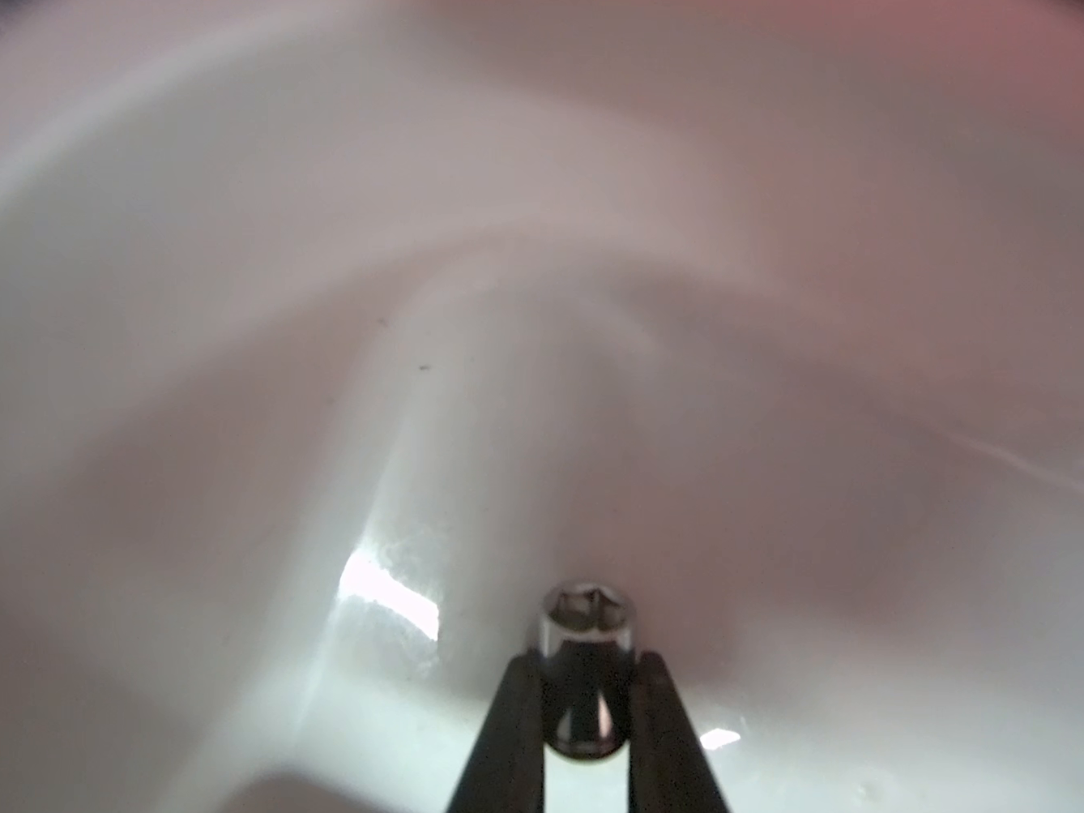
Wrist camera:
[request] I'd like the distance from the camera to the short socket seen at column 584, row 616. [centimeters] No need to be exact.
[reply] 9 cm.
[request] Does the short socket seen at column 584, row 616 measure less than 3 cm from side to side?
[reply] Yes
